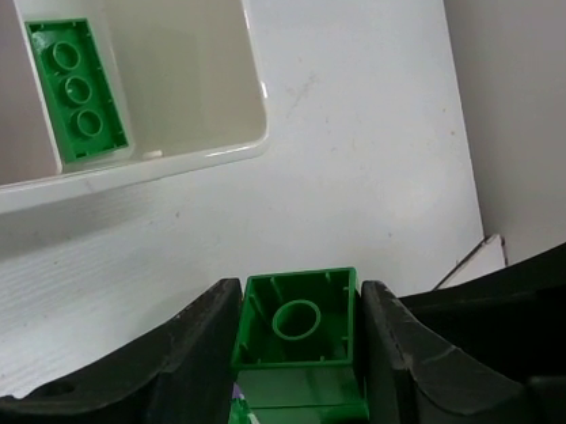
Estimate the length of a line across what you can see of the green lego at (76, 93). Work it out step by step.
Physical size ≈ 6.3 cm
Edge pixels: (54, 21), (96, 154)
Size in the image = √((96 - 54)² + (154 - 21)²) = 139 px
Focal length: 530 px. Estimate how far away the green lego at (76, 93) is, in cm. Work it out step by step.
Distance from the camera = focal length · physical size / size in the image = 530 · 6.3 / 139 = 24.0 cm
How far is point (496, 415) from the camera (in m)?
0.043
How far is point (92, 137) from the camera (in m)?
0.259
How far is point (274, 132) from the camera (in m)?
0.380
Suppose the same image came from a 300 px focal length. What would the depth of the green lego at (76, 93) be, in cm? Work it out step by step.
Distance from the camera = focal length · physical size / size in the image = 300 · 6.3 / 139 = 13.6 cm
